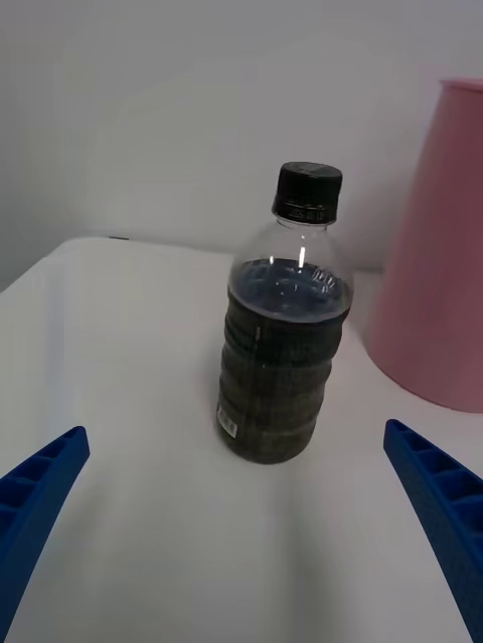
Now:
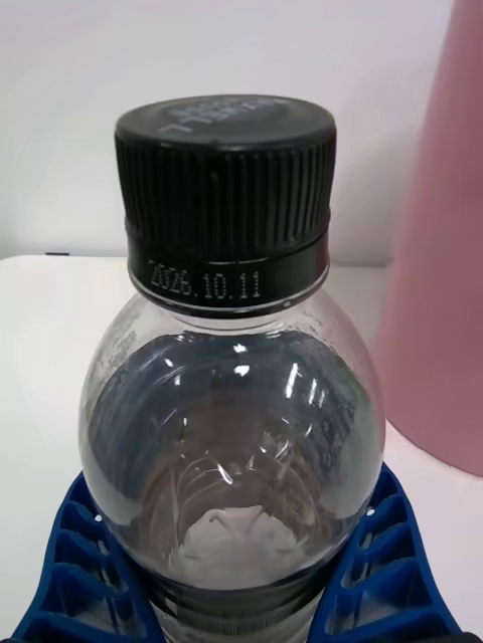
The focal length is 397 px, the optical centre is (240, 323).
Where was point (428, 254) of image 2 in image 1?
[418, 244]
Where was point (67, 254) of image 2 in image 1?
[127, 239]
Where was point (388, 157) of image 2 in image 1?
[395, 186]
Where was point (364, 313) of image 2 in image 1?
[368, 303]
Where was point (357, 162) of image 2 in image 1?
[371, 187]
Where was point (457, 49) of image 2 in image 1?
[442, 119]
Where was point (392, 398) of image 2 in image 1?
[387, 352]
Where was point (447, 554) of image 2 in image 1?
hidden
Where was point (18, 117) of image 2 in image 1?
[116, 128]
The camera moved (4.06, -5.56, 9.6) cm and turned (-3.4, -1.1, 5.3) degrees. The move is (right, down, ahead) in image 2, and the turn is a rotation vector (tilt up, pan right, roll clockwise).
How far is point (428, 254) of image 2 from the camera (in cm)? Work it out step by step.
Same point in image 1: (418, 244)
Lens distortion: small
Without the rotation = (418, 244) rotated by (3.4, 1.1, -5.3) degrees = (421, 201)
Parallax in y = 201 - 254 = -53 px
Pixels from centre = 201 - 323 = -122 px
Depth = (focal length * move down - pixels from centre * move ahead) / parallax = (397 * (-5.56) - (-122) * 9.6) / (-53) = (-2207.32 - (-1171.2)) / (-53) = -1036.12 / (-53) = 19.5 cm
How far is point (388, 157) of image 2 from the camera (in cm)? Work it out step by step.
Same point in image 1: (395, 186)
Lens distortion: small
Without the rotation = (395, 186) rotated by (3.4, 1.1, -5.3) degrees = (393, 143)
Parallax in y = 143 - 157 = -14 px
Pixels from centre = 143 - 323 = -180 px
Depth = (focal length * move down - pixels from centre * move ahead) / parallax = (397 * (-5.56) - (-180) * 9.6) / (-14) = (-2207.32 - (-1728)) / (-14) = -479.32 / (-14) = 34.2 cm
